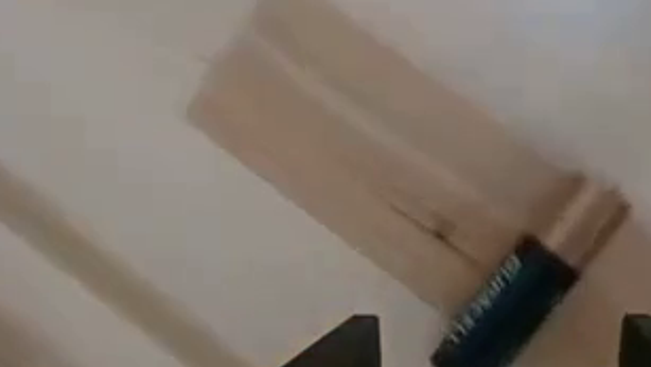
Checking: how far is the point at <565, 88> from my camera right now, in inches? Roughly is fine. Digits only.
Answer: 5
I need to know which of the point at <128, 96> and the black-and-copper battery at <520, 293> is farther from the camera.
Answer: point at <128, 96>
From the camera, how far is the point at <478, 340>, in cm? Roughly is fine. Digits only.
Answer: 13
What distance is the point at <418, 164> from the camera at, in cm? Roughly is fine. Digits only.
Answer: 14
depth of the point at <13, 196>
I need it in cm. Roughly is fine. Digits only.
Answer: 17
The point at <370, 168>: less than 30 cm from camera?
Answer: Yep.
